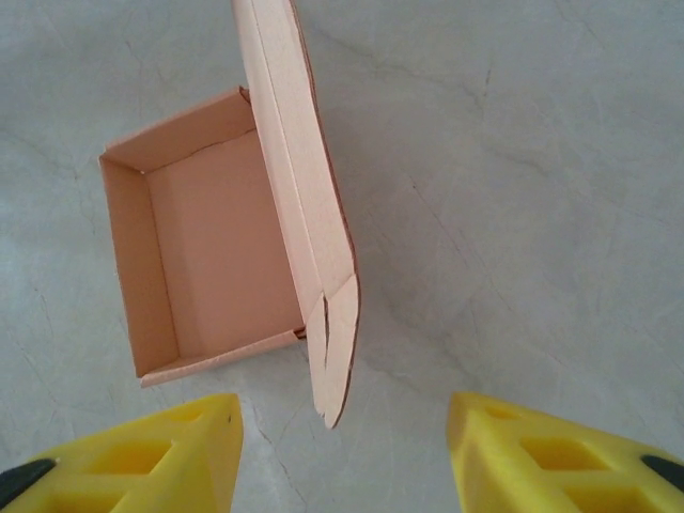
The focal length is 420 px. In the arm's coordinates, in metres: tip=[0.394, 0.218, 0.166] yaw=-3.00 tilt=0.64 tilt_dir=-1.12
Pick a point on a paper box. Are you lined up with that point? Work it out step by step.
Paper box: at (236, 262)
Going straight down, the gripper lands at: (402, 357)
Error right in the picture ≈ -0.107 m
Error up in the picture ≈ 0.060 m
Picture right, in the arm's axes = (cos(yaw), sin(yaw)) = (cos(-3.00), sin(-3.00)) = (-0.990, -0.141)
Picture up, in the arm's axes = (-sin(yaw), cos(yaw)) = (0.141, -0.990)
Move = error right · picture right + error up · picture up = -0.107 · (-0.990, -0.141) + 0.060 · (0.141, -0.990) = (0.114, -0.044) m
New position = tip + move = (0.394, 0.218) + (0.114, -0.044) = (0.508, 0.174) m
Distance to move = √(0.114² + (-0.044)²) = 0.122 m
Lined up (within 0.02 m)? 0.122 ≥ 0.02, so no
